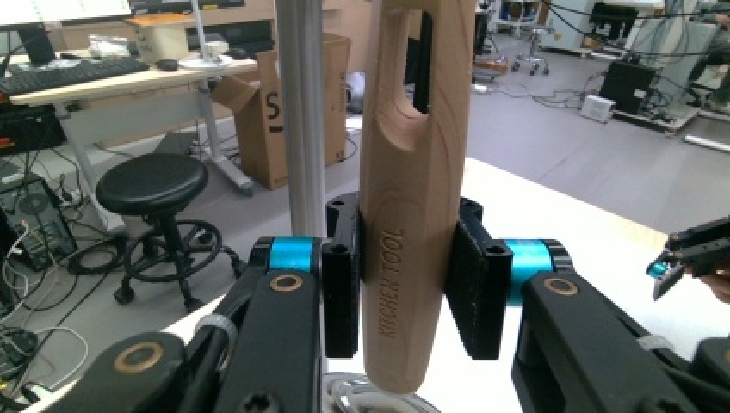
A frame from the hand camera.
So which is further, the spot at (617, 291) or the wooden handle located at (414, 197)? The spot at (617, 291)
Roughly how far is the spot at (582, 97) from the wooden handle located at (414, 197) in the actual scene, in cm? Approximately 367.4 cm
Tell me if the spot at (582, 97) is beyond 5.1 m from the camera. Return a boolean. False
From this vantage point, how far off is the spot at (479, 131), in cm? Approximately 261.5 cm
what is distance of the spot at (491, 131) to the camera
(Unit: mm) Approximately 2620 mm
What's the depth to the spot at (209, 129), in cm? Approximately 197.2 cm
